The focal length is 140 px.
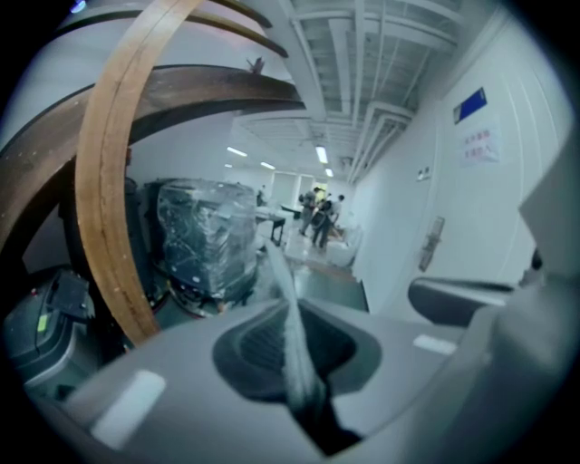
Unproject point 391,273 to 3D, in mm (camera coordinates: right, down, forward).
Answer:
(926, 368, 1050)

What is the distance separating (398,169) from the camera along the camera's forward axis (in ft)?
4.445

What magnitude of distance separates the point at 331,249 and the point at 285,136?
298.5 centimetres

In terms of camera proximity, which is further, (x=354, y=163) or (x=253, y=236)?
(x=354, y=163)

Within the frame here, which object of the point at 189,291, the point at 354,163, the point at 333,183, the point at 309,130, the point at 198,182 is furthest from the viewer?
the point at 333,183

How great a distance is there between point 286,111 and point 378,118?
4.245 ft

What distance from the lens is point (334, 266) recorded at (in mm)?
2723

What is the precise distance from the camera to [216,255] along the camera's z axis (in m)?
0.814

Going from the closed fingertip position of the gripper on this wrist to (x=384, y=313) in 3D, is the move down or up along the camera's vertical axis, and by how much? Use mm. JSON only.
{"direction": "down", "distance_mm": 621}

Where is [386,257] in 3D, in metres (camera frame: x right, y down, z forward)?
(1.025, 0.265, 1.267)

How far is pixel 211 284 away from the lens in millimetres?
853

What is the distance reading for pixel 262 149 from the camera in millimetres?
3746

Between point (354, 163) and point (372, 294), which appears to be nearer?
point (372, 294)

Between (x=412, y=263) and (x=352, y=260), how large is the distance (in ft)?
6.859

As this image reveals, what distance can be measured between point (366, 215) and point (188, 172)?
130.68 inches

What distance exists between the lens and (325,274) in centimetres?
200.1

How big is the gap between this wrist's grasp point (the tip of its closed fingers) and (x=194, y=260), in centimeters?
94.3

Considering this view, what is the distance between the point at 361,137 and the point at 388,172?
2.347 ft

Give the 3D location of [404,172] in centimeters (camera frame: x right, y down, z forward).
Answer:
(126.2, -66.6, 117.3)

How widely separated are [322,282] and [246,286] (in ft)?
3.344

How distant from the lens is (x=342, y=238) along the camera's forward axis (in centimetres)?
363.6

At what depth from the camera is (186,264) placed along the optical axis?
805 mm

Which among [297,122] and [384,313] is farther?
[297,122]

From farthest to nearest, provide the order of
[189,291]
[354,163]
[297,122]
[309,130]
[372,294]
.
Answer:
[354,163] > [309,130] > [297,122] > [372,294] > [189,291]

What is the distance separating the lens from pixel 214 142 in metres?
1.739

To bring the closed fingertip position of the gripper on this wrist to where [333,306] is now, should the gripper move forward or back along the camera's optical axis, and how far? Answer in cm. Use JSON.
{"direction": "back", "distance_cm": 2.3}

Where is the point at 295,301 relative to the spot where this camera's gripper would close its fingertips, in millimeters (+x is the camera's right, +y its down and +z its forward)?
(-3, 2, -7)
